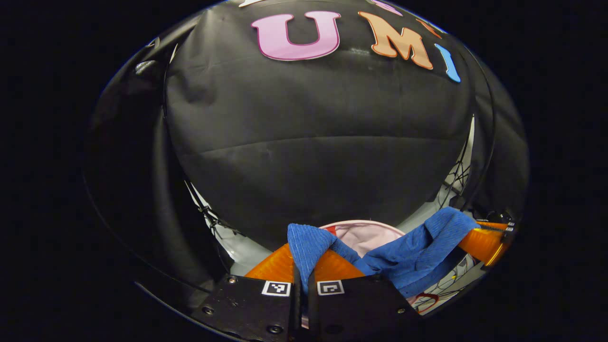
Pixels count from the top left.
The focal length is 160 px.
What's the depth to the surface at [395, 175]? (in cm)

52.1 cm

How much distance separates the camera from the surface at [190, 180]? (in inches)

17.4 in

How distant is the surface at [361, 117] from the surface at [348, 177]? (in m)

0.245 m

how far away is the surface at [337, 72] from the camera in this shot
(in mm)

371 mm

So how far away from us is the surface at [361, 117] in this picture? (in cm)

44.2 cm

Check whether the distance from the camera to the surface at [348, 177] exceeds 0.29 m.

Yes

